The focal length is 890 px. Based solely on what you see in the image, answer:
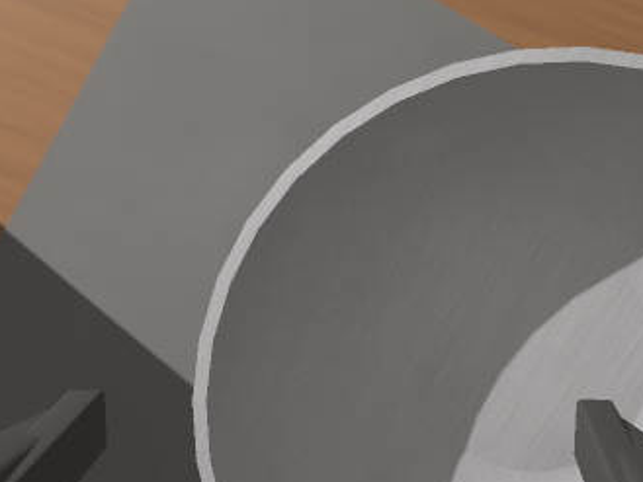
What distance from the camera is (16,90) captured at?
25.2 centimetres

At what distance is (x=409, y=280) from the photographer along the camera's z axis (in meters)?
0.24

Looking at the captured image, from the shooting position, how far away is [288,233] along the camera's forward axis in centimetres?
20.8

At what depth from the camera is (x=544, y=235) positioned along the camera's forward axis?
235 millimetres

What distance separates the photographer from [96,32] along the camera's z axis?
247mm

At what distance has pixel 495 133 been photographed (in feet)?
0.70

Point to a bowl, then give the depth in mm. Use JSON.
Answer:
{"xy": [526, 301], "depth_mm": 238}
